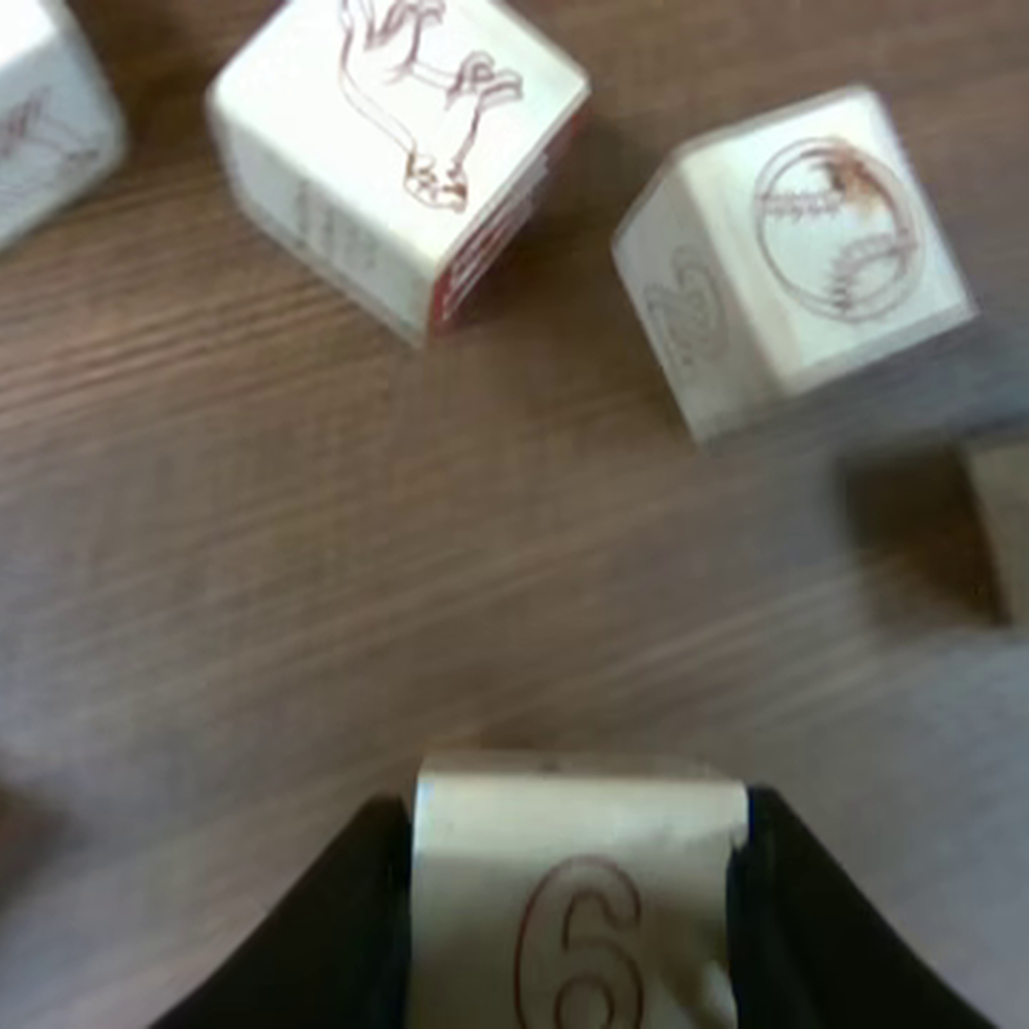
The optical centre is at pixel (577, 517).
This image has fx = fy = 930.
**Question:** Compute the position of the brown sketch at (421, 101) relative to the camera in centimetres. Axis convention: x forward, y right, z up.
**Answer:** (10.0, -1.7, 4.5)

